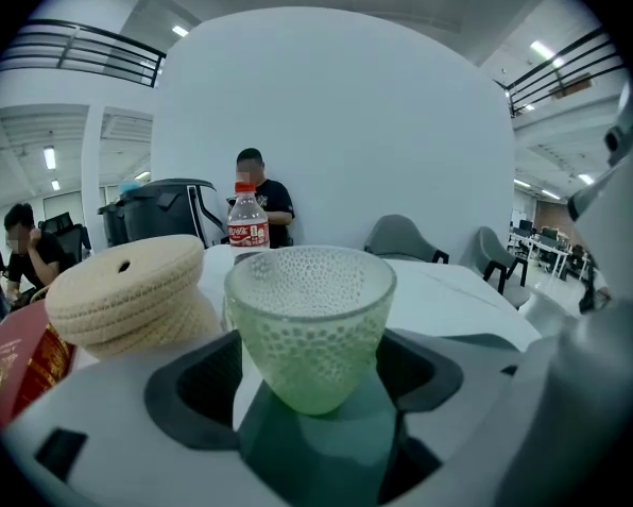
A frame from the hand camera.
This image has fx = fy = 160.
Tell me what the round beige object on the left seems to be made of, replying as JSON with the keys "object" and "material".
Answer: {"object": "round beige object", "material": "woven rope or cord"}
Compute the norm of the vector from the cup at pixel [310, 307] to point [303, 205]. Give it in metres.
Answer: Approximately 1.131 meters.
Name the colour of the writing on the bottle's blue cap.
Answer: The bottle's cap is red, not blue.
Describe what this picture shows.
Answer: A wide-angle view from a gripper shows a textured pale green cup up close, with a beige woven object and a soda bottle on a white table, and people and grey chairs in a large indoor space behind.
